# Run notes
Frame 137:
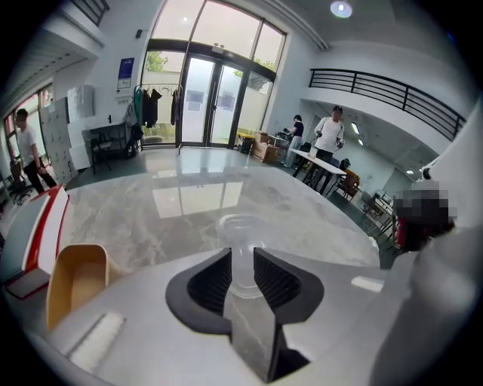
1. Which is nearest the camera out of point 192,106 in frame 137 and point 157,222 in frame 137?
Point 157,222 in frame 137
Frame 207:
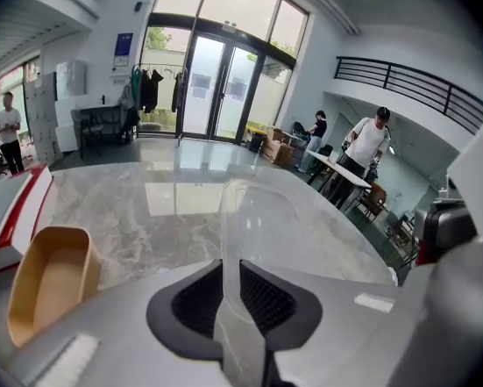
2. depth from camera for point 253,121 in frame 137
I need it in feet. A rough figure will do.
11 feet
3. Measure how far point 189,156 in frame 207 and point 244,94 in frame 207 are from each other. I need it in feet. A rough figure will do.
7 feet
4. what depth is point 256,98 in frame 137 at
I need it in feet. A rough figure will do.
9 feet
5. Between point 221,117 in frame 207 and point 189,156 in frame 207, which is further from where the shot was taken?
Point 221,117 in frame 207
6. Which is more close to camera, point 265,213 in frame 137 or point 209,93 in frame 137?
Point 265,213 in frame 137
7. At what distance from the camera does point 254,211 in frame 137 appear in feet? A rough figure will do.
1 foot
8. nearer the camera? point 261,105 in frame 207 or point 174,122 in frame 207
Point 174,122 in frame 207
